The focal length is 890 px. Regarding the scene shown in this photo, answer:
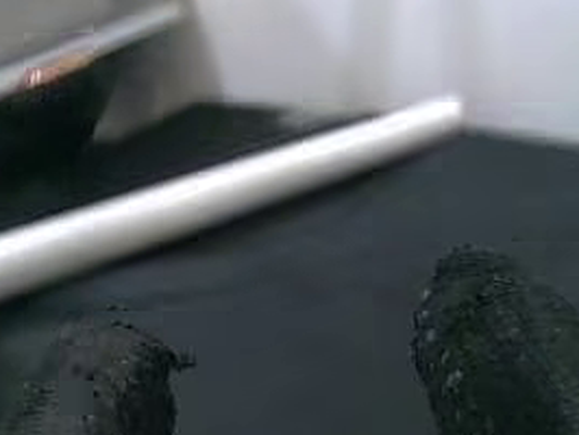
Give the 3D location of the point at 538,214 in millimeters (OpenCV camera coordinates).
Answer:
(138, -1, 504)

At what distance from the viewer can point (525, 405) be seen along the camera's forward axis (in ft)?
0.245

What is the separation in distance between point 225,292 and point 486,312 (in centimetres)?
42.4

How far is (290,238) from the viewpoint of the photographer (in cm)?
55.3

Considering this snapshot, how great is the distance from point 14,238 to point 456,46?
33.6 cm

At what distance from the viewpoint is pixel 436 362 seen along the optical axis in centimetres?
9.7

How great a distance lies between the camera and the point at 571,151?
22.71 inches

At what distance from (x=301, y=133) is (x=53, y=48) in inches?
9.87

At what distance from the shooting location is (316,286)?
0.485 metres

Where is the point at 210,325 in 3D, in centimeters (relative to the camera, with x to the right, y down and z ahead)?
(-4.3, 5.8, 47.3)

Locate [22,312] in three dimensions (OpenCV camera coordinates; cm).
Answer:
(-16.6, 5.9, 54.2)

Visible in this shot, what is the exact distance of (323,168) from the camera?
0.621 meters

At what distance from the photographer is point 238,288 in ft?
1.664

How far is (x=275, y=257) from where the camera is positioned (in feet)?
1.752

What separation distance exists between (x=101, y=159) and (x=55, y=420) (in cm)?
77.4

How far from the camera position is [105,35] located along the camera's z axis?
0.837 metres

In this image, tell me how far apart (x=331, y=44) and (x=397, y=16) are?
0.083 m
